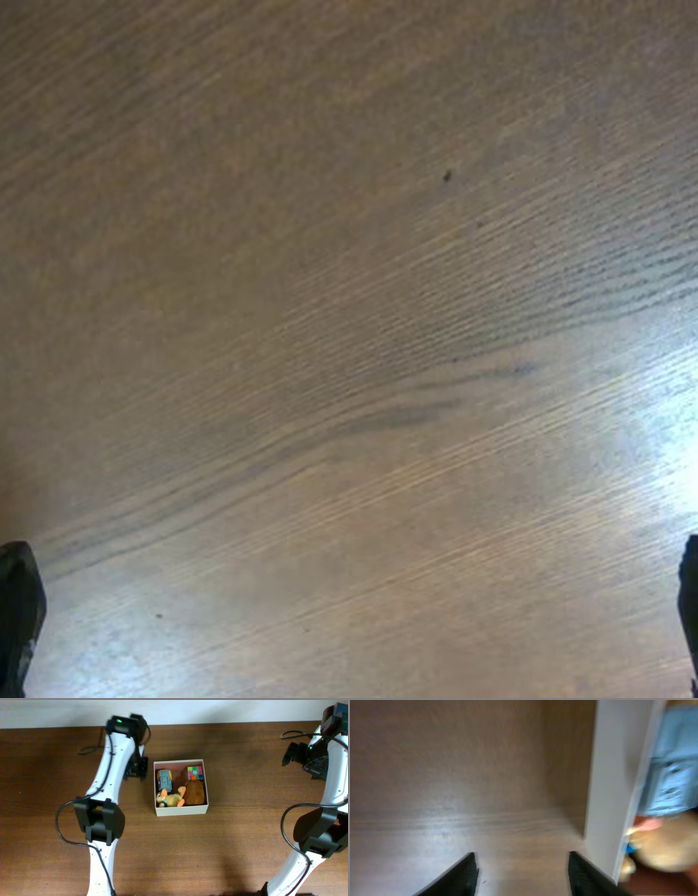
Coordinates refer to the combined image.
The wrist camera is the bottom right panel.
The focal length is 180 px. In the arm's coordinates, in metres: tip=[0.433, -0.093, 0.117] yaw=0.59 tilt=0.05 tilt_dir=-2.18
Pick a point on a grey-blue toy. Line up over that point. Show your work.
Grey-blue toy: at (673, 765)
Spot straight below the gripper: (529, 777)
Error right in the picture ≈ 0.104 m
Error up in the picture ≈ 0.038 m
Picture right, in the arm's axes = (cos(yaw), sin(yaw)) = (cos(0.59), sin(0.59)) = (0.831, 0.556)
Picture up, in the arm's axes = (-sin(yaw), cos(yaw)) = (-0.556, 0.831)
Move = error right · picture right + error up · picture up = 0.104 · (0.831, 0.556) + 0.038 · (-0.556, 0.831) = (0.065, 0.089) m
Target = tip + move = (0.433, -0.093) + (0.065, 0.089) = (0.498, -0.004) m
Length of the move = √(0.065² + 0.089²) = 0.110 m
Lined up before the move (within 0.02 m)? 0.110 ≥ 0.02, so no
